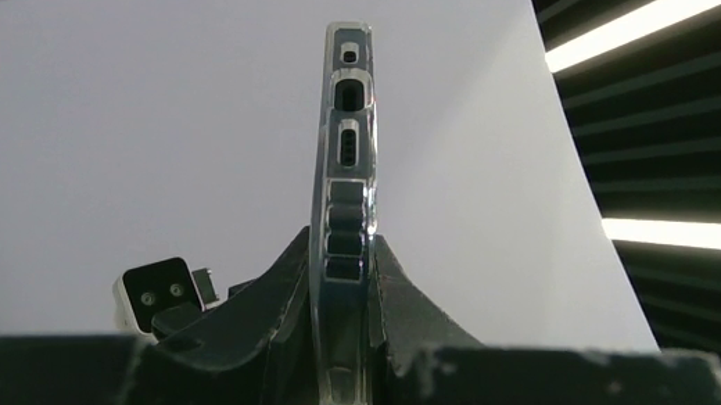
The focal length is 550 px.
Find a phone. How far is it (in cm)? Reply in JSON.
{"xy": [344, 201], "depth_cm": 10.4}
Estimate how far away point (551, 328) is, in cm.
87.1
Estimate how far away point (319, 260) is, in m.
0.101
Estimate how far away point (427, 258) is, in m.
0.831
